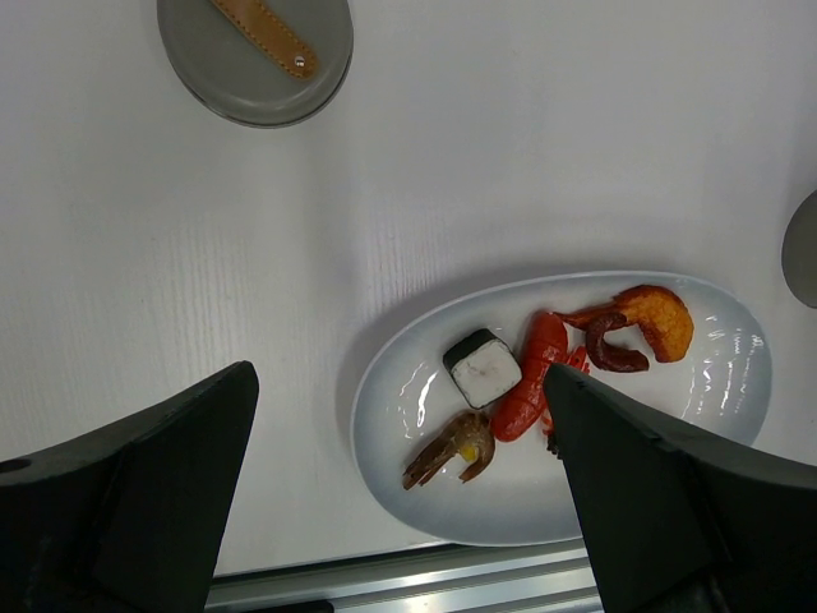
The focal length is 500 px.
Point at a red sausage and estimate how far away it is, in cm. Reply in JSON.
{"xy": [524, 405], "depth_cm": 33.8}
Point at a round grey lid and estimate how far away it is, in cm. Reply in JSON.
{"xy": [243, 86], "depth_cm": 28.0}
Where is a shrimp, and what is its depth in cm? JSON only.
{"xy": [466, 434], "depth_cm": 34.7}
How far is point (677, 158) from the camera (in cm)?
36.0
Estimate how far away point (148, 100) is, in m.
0.29
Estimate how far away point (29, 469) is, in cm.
7.1
